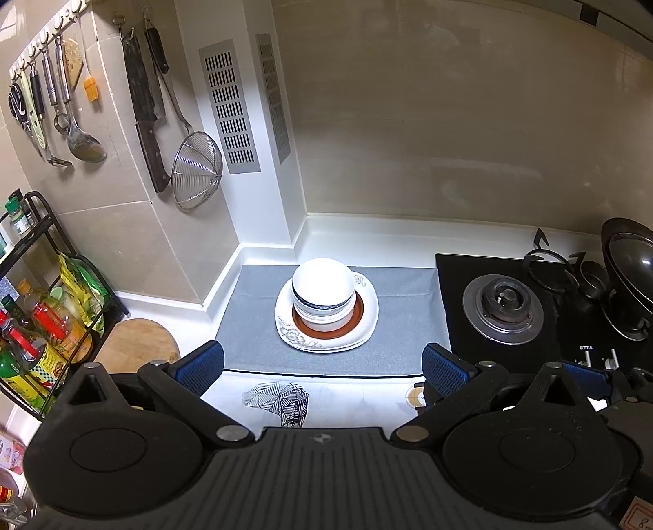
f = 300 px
Of the two, the surface at x=144, y=262 and the surface at x=235, y=293, which one is farther back? surface at x=235, y=293
Give me the direct distance from the surface at x=353, y=104 to the surface at x=546, y=210. In cm, please. A rough figure will do. 59
What's the camera depth reading for the surface at x=303, y=374 (cm)? A rough figure will do. 55
How far from the camera would you say the surface at x=206, y=311 is (cm)? A rough figure will do. 64
Report the depth value at the surface at x=546, y=210. In cm, please. A rough figure will do. 68
What's the depth to the surface at x=353, y=104 (cm)? A rough figure will do. 63
In this image, is the surface at x=537, y=404 over 4cm away from the camera? (yes/no) Yes.
